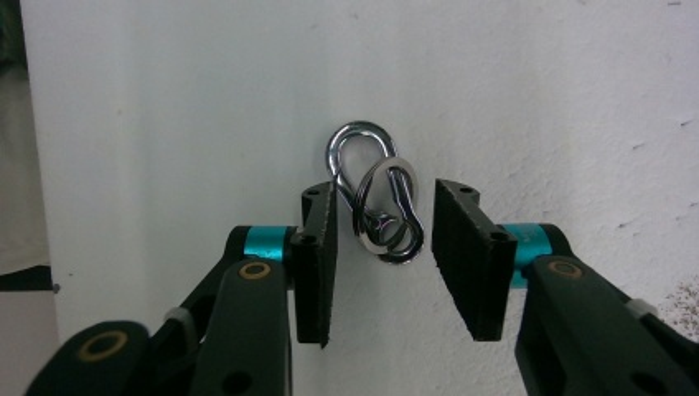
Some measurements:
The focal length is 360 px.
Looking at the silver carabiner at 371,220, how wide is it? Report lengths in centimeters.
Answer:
2.4 cm
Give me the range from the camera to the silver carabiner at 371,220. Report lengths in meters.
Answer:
0.122 m
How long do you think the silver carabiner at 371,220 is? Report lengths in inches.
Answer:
2.0 in
